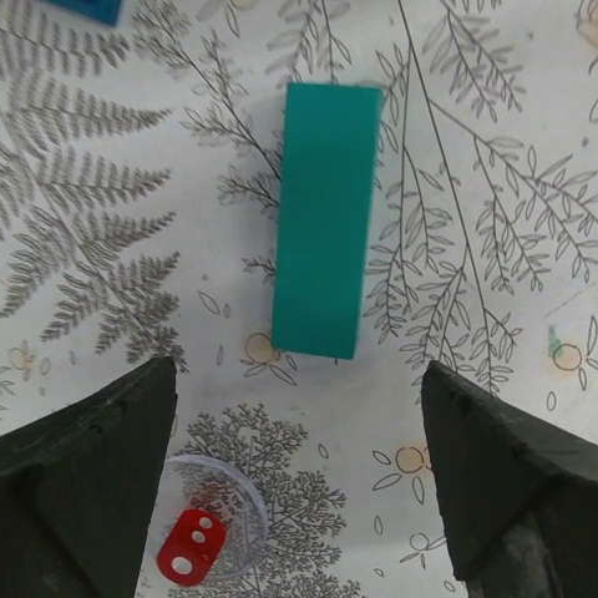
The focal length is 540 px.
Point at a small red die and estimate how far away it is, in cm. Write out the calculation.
Position in the image: (192, 547)
Endpoints: (168, 534), (214, 560)
Size in the image = √((214 − 168)² + (560 − 534)²) = 53 px
Real size ≈ 1.7 cm
Depth = focal length × real size / size in the image = 540 × 1.7 / 53 = 17.3 cm
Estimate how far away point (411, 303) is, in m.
0.163
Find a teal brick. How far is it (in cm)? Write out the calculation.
Position in the image: (332, 111)
Endpoints: (315, 354), (334, 86)
Size in the image = √((334 − 315)² + (354 − 86)²) = 269 px
Real size ≈ 7.4 cm
Depth = focal length × real size / size in the image = 540 × 7.4 / 269 = 14.9 cm
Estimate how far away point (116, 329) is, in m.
0.183
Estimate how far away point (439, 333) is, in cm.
16.3
